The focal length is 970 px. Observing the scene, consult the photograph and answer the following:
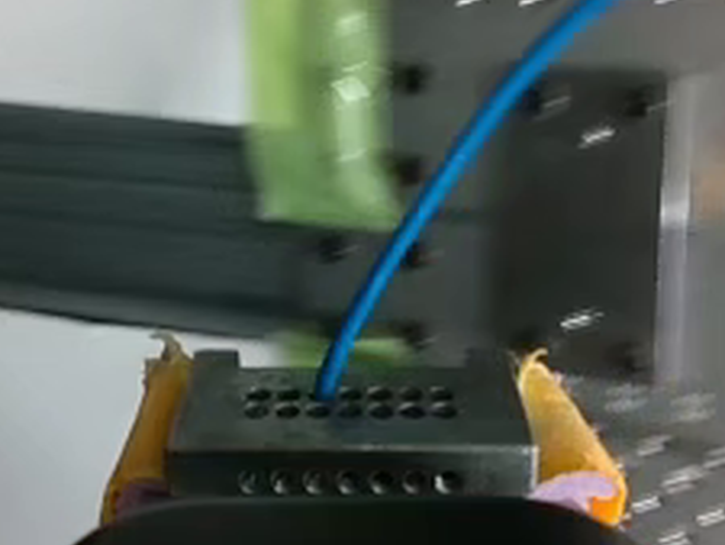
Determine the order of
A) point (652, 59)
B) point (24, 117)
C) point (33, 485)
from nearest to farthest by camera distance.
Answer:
point (652, 59)
point (24, 117)
point (33, 485)

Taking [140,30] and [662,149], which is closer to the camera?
[662,149]

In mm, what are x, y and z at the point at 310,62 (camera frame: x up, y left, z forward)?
(71, 18, 329)

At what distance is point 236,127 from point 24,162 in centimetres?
10.1

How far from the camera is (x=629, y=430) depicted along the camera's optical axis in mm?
319

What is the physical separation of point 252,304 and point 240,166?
53 mm

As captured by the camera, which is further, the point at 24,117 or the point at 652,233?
the point at 24,117

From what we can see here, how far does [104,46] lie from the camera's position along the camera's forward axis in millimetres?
360

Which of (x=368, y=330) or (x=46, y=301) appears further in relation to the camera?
(x=46, y=301)

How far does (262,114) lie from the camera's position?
1.120 ft

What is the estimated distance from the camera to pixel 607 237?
30.4 cm

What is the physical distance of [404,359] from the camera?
34.3 cm

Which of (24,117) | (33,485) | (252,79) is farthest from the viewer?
(33,485)

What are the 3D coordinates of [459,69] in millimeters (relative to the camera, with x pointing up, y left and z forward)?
(65, -31, 313)

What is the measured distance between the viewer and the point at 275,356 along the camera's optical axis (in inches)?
14.38

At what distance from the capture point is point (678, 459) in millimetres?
315

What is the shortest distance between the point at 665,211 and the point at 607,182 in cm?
1.9

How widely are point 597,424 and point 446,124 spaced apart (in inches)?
4.35

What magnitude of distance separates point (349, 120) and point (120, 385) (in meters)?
0.15

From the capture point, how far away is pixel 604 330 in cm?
31.0

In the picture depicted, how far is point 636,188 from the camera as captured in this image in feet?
0.98

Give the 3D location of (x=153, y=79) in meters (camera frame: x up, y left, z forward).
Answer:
(0.071, 0.077, 0.354)

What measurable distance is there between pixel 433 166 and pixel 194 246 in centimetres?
10.4
